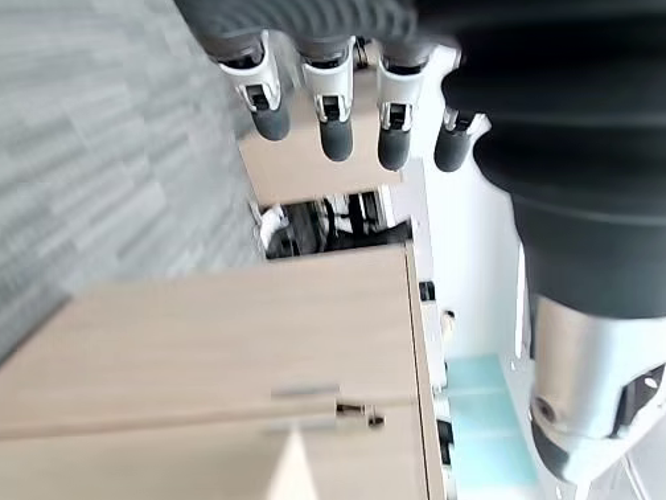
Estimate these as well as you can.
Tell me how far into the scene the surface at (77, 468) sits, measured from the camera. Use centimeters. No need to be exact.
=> Approx. 58 centimeters.
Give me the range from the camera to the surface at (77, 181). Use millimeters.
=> Approx. 1173 millimeters.
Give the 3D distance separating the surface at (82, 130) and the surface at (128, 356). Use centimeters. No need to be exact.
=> Approx. 75 centimeters.
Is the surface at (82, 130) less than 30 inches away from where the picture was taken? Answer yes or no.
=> No.
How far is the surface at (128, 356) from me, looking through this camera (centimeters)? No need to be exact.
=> Approx. 77 centimeters.
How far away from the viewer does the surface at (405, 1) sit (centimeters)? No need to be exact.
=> Approx. 7 centimeters.
